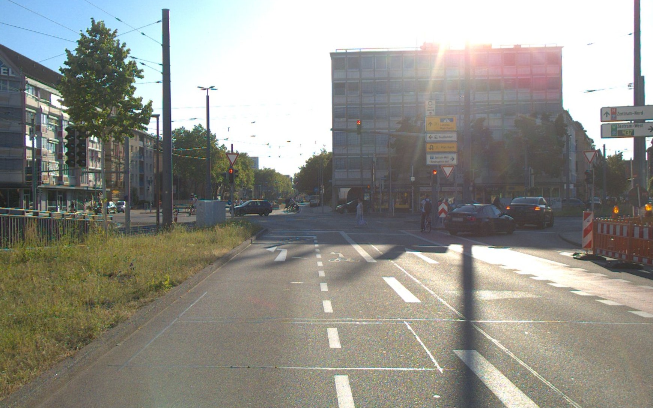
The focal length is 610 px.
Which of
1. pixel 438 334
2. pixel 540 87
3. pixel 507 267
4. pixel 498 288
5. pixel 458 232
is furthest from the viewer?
pixel 540 87

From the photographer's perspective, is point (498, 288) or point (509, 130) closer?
point (498, 288)

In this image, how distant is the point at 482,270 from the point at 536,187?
62.8 metres

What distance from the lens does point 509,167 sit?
3037 inches

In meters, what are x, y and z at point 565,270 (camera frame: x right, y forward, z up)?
(5.44, 13.82, -1.45)

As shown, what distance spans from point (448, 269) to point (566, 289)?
126 inches

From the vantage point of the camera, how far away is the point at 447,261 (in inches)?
612

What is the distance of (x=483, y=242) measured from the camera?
22838 mm

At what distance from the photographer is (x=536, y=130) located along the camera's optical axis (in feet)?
230

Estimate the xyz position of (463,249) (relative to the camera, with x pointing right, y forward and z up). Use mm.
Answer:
(4337, 19243, -1384)

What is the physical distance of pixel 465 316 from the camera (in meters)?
8.19

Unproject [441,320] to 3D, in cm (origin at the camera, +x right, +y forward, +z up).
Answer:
(149, 784, -143)

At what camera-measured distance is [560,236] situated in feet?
86.7

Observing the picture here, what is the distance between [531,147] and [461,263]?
217 feet

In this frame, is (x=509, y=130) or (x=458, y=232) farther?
(x=509, y=130)

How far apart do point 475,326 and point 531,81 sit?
75.0m

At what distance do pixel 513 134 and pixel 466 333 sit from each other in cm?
7412

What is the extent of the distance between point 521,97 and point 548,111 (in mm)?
3783

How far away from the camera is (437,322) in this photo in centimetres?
775

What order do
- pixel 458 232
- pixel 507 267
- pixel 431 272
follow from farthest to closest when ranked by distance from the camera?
pixel 458 232 → pixel 507 267 → pixel 431 272

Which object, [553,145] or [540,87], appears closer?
[553,145]

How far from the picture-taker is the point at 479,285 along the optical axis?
11161 millimetres

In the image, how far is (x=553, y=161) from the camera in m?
69.1
